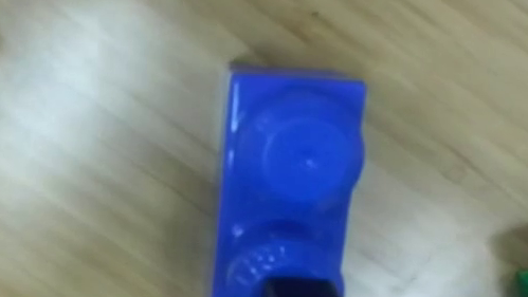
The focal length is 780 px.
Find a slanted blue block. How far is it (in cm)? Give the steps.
Location: (295, 111)
Opposite edges: (218, 216), (346, 227)
Size in pixels = sqrt((346 - 218)**2 + (227 - 216)**2) = 128 px
Physical size ~ 2.9 cm
Distance from the camera = focal length * physical size / size in pixels = 780 * 2.9 / 128 = 17.7 cm
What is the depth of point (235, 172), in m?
0.173
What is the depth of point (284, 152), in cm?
16.2
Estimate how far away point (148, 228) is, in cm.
22.9
